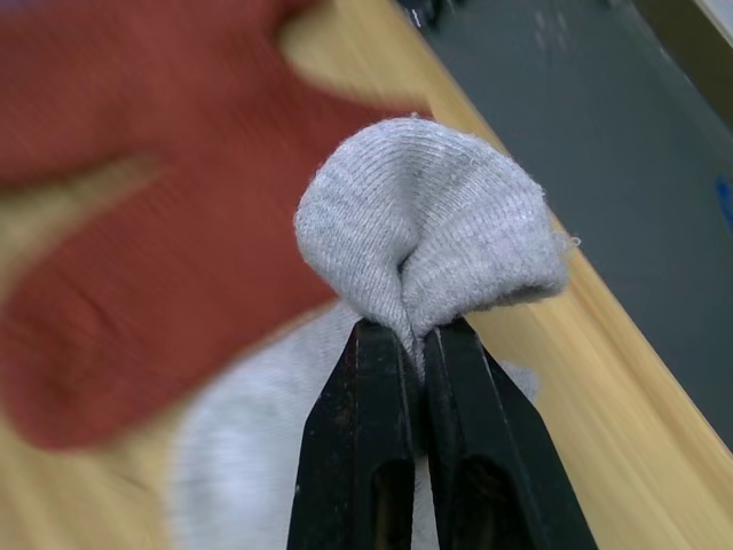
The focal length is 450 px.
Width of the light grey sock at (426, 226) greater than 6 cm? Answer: No
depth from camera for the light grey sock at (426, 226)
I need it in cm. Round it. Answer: 9 cm
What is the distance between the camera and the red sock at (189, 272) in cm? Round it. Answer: 16 cm
